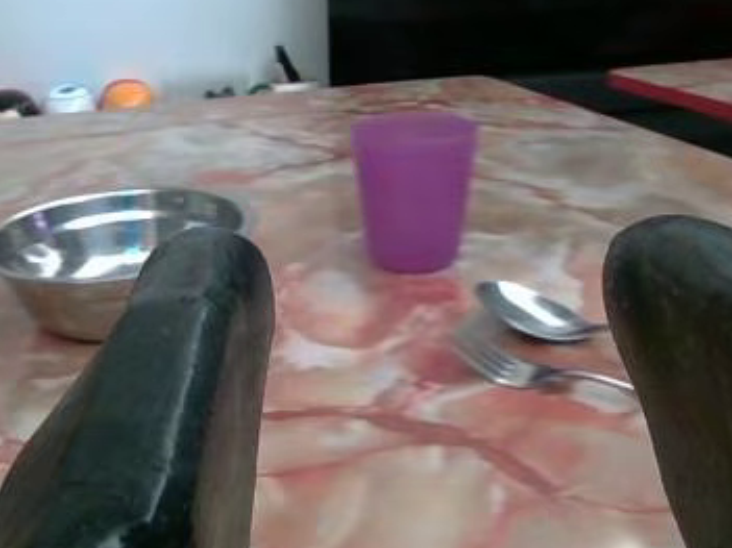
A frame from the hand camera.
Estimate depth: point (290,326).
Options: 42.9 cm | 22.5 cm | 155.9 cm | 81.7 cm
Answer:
42.9 cm
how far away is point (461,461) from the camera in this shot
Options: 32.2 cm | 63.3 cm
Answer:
32.2 cm
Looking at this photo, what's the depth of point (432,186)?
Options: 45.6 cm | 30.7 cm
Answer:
45.6 cm
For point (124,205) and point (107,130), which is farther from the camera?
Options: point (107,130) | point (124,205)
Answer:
point (107,130)
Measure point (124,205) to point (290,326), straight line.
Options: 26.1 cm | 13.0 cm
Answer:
13.0 cm
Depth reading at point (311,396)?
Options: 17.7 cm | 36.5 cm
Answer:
36.5 cm
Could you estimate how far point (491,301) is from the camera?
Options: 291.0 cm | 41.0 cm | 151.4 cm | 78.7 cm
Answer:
41.0 cm
